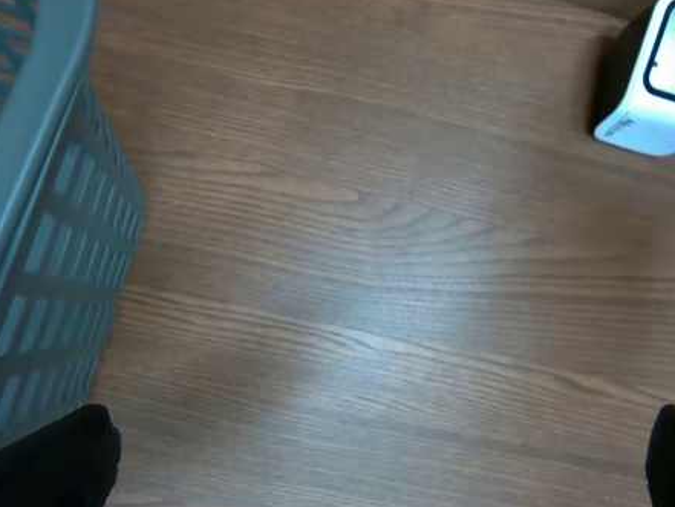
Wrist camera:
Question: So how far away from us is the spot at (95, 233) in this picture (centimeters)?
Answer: 30.1 cm

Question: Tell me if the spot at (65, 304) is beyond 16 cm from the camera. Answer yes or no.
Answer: Yes

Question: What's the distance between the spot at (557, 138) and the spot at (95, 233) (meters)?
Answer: 0.419 m

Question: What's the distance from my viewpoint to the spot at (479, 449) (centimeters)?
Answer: 43.3 cm

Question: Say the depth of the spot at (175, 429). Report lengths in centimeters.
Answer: 41.2 cm

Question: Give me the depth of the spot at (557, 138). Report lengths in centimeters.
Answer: 48.5 cm

